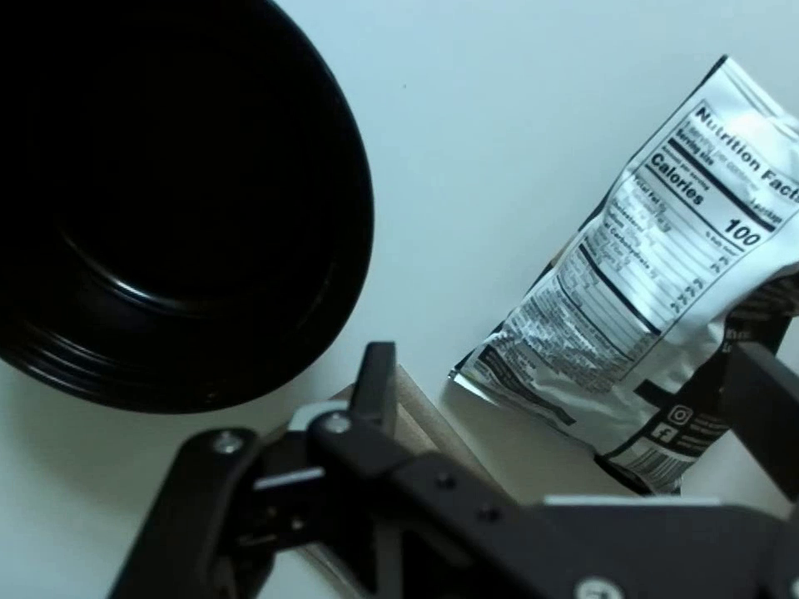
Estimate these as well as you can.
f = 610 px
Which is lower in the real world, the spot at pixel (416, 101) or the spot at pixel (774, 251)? The spot at pixel (416, 101).
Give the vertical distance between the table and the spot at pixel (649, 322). 5.9 centimeters.
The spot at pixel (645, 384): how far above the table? 5.6 centimeters.
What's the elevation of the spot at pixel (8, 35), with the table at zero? 2.4 centimeters.
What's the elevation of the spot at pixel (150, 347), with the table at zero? 3.1 centimeters.
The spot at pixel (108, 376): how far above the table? 4.9 centimeters.
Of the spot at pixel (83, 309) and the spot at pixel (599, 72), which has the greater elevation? The spot at pixel (83, 309).
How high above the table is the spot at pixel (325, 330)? 4.9 centimeters.
